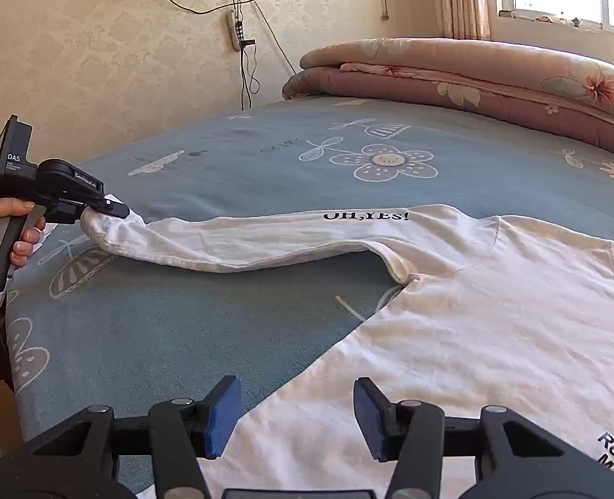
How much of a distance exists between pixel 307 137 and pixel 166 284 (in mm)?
483

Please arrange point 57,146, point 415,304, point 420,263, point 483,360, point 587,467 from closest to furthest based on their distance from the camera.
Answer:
1. point 587,467
2. point 483,360
3. point 415,304
4. point 420,263
5. point 57,146

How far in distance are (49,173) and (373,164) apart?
446 mm

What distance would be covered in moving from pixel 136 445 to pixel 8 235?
0.345m

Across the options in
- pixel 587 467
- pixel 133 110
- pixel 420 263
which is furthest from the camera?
pixel 133 110

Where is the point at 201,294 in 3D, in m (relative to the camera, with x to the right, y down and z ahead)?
(-0.094, 0.039, 0.334)

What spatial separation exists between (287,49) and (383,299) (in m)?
1.925

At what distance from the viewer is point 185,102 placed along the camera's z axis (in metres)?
1.600

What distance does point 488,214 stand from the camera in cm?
40.8

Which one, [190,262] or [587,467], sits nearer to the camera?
[587,467]

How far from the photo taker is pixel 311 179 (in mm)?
542

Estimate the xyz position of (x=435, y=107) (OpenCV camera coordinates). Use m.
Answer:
(0.347, -0.393, 0.963)

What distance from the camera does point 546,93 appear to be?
0.737 metres

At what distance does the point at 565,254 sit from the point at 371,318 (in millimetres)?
227

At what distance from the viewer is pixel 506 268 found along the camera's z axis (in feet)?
1.019

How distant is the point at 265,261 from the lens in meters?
0.352

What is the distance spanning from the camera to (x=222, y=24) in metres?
1.581

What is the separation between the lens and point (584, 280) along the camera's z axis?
0.291 metres

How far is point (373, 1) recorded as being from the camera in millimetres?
2135

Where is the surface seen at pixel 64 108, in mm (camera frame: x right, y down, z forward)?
(-953, -595, 1251)

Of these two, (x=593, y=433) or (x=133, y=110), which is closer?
(x=593, y=433)

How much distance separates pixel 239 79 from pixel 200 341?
173.3 cm
